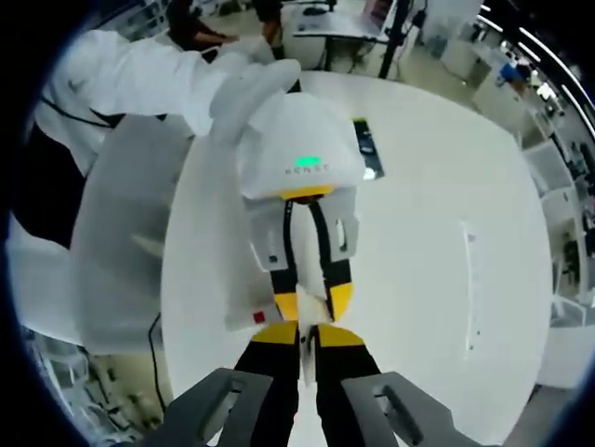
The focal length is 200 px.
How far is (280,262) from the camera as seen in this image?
0.16 metres

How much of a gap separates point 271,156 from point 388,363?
1.091 ft

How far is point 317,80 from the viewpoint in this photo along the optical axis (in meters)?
0.41

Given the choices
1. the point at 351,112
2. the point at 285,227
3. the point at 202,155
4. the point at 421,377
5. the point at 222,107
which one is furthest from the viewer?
the point at 351,112

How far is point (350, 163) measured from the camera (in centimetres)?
8.4

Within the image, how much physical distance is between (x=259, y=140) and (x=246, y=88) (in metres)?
0.03

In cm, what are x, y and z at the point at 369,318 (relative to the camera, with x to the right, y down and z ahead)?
(9.2, 13.1, 27.1)

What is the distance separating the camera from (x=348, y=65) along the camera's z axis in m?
1.38

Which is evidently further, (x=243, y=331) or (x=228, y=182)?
(x=228, y=182)

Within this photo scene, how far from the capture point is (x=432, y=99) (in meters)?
0.42

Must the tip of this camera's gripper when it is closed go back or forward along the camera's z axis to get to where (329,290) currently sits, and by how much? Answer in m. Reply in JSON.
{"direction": "forward", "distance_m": 0.039}

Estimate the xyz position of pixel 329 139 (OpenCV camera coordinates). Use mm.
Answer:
(9, -41, 80)

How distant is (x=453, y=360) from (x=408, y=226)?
0.946 feet

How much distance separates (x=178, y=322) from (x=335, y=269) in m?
0.29

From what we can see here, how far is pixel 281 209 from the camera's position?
0.482 feet

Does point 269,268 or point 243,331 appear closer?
point 269,268

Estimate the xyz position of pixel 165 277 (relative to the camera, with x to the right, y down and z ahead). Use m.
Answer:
(-0.258, 0.080, 0.279)

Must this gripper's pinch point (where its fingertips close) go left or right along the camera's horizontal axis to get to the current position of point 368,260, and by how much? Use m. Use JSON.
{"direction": "right", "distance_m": 0.081}

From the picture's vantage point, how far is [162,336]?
25.5 cm

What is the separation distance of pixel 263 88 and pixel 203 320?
0.32 metres

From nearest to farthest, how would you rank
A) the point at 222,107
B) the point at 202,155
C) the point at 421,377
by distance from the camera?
1. the point at 222,107
2. the point at 421,377
3. the point at 202,155

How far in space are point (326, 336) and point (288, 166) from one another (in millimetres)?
85

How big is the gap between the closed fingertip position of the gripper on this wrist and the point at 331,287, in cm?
4.0

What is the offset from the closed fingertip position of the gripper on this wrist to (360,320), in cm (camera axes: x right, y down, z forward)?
(6.6, 7.8, 14.2)

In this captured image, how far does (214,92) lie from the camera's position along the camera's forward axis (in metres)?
0.07

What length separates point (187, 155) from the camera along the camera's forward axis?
348 millimetres

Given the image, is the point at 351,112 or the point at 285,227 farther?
the point at 351,112
